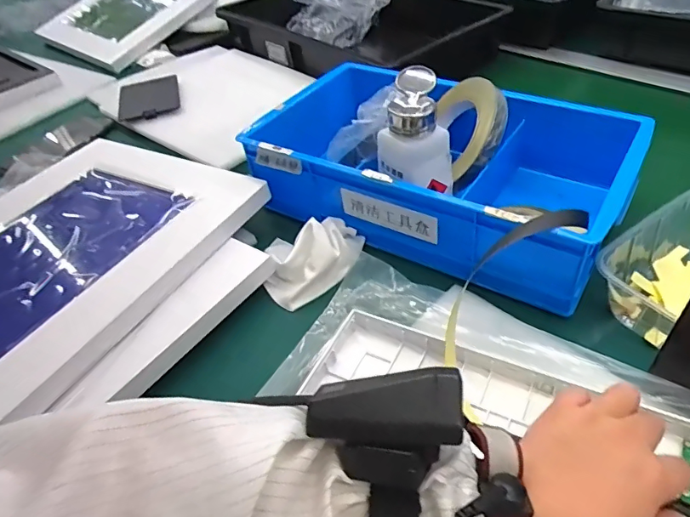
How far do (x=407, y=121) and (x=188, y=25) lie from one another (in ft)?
2.239

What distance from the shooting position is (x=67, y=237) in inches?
18.91

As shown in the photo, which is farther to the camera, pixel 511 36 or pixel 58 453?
pixel 511 36

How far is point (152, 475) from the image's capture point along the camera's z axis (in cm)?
20.2

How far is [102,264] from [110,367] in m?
0.098

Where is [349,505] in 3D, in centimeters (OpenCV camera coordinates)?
(0.2, 10.8, 21.6)

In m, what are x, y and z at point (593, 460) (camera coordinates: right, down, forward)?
(0.124, 0.101, 0.236)

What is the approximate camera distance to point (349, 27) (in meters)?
0.888

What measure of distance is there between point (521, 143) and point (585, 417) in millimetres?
338

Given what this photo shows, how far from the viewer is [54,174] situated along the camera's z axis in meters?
0.551

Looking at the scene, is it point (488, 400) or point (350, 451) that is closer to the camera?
point (350, 451)

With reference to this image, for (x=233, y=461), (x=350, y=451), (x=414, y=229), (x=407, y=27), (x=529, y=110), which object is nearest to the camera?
(x=233, y=461)

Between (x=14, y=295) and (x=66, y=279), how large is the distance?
38 mm

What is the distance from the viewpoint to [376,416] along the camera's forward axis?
0.217 meters

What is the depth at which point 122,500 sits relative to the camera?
19.7 cm

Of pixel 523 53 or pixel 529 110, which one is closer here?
pixel 529 110

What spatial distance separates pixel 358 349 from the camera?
0.384m

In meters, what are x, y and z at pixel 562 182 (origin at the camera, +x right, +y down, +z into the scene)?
(0.248, -0.086, 0.540)

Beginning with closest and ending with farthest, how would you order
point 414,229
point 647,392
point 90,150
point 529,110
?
point 647,392
point 414,229
point 529,110
point 90,150

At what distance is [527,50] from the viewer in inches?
30.34

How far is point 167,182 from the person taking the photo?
0.566m

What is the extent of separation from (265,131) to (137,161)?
0.157 meters

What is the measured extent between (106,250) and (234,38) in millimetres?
586
